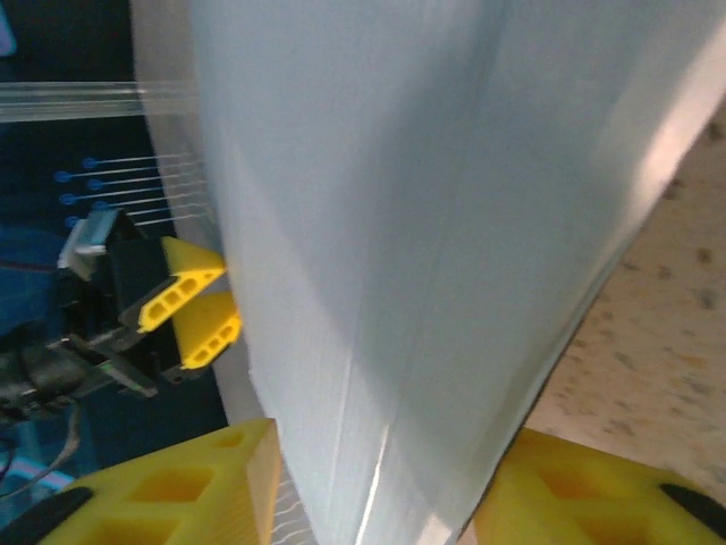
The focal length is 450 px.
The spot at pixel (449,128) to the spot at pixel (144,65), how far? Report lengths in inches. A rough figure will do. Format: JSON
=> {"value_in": 24}
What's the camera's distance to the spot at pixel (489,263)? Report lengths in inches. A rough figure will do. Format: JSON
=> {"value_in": 3}
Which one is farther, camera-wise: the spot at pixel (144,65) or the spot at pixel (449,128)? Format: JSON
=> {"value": "spot at pixel (144,65)"}
